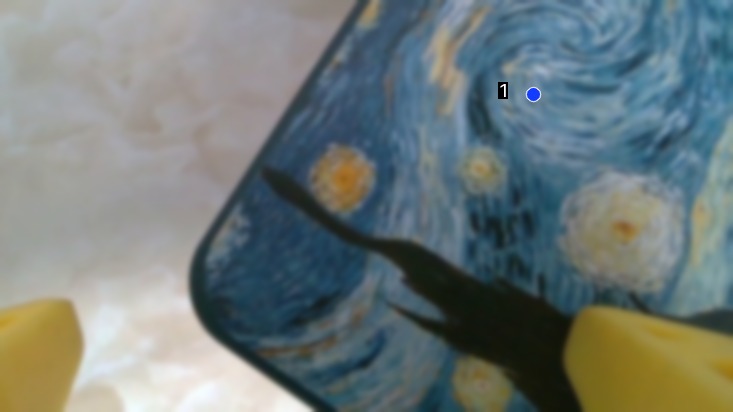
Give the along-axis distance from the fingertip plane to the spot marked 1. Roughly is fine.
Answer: 1 inch.
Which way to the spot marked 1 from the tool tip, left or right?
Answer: Right.
